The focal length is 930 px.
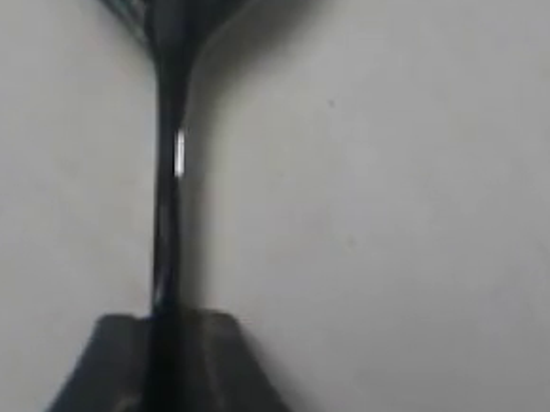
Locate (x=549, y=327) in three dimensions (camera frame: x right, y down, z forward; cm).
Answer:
(3.4, 1.5, 12.4)

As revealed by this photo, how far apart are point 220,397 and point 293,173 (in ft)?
0.111

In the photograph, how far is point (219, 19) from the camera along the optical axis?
0.106 metres

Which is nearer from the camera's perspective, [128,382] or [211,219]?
[128,382]

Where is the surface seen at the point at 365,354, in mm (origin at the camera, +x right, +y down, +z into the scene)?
(11, 19, 124)

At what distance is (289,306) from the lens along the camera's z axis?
4.80 inches

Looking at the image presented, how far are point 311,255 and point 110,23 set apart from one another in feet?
0.130

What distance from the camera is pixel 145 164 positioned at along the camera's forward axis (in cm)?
12.3

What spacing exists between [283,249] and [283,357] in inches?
0.55

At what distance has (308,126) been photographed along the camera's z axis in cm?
11.8

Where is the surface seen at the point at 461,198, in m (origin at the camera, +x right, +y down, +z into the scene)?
(0.023, -0.001, 0.121)

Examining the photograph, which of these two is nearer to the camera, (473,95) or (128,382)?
(128,382)

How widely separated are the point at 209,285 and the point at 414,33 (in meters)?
0.041

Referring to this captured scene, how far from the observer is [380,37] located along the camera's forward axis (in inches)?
4.56

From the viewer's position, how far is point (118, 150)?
0.123m

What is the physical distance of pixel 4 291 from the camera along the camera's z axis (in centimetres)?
12.7

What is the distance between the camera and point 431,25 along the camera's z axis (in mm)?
115

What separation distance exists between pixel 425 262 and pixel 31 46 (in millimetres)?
59

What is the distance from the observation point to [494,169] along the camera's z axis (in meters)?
0.120

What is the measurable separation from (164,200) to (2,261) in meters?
0.028
